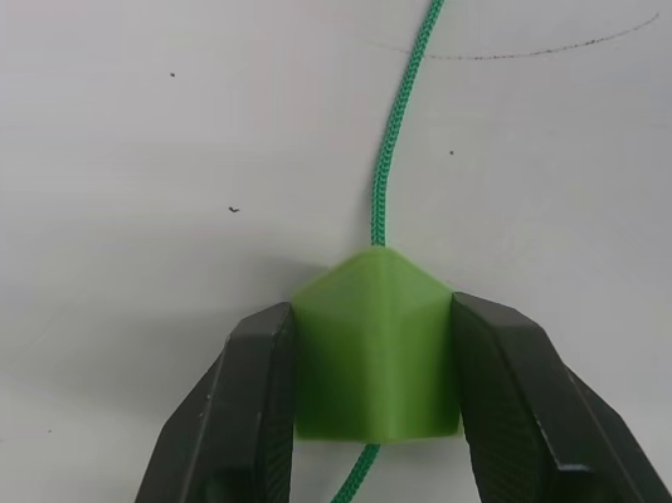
The z-distance from the camera to the lime green wedge @ (375, 348) is 7.9 centimeters.
When the spot at (475, 194) and the spot at (437, 348) are compared by distance to the camera, the closer is the spot at (437, 348).
Measured point to point, the lime green wedge @ (375, 348) and the spot at (437, 348) are 1.3 centimeters apart.
